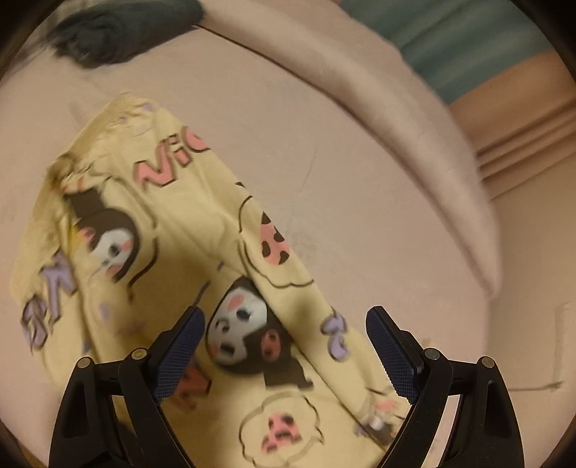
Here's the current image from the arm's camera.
**Question:** Find the distance between point x=339, y=343 and the camera.
**Answer:** 21.3cm

**Question:** Find the distance between point x=417, y=272 and the camera.
**Answer:** 33.6cm

**Question:** How far off is point x=242, y=228 from point x=417, y=272?
**Answer:** 30.7cm

**Question:** I want to know how far point x=288, y=289 is from the camera.
**Answer:** 20.0cm

